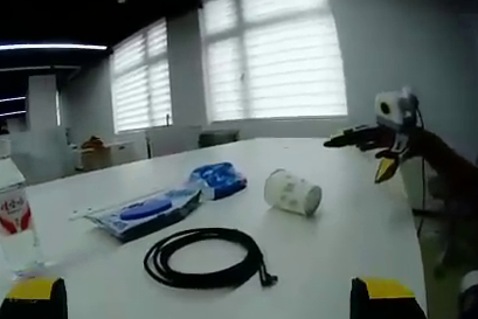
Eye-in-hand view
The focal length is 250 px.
The cup at (290, 192) is the target. Does the bottle at (6, 182) need to go farther from the camera or closer to it to reach it? Answer with one word.
=> farther
Pretend the robot grabs the cup at (290, 192) and brings it to the bottle at (6, 182). Does the gripper carry it left or right in the frame?
=> left
